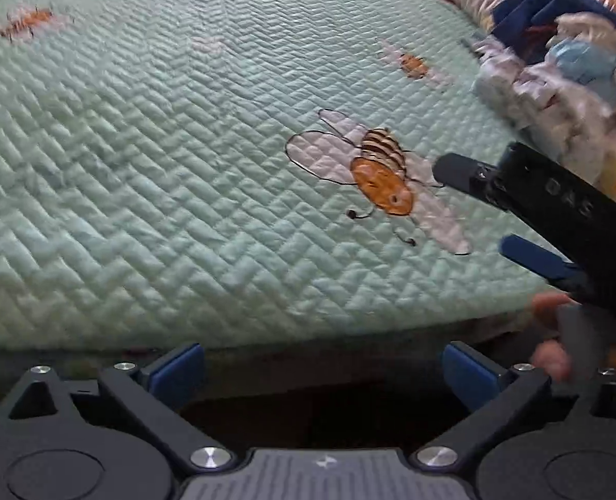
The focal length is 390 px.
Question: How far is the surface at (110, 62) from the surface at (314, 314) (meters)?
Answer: 0.320 m or so.

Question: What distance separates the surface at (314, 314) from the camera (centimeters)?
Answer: 25.4 cm or so.

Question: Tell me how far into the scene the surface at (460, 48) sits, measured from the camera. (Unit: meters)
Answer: It's about 0.701 m away.

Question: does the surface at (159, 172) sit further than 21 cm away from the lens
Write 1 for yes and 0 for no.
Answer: 1

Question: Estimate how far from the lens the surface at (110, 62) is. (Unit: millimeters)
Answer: I'd say 324 mm.

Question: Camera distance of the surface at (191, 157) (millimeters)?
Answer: 291 mm, roughly.

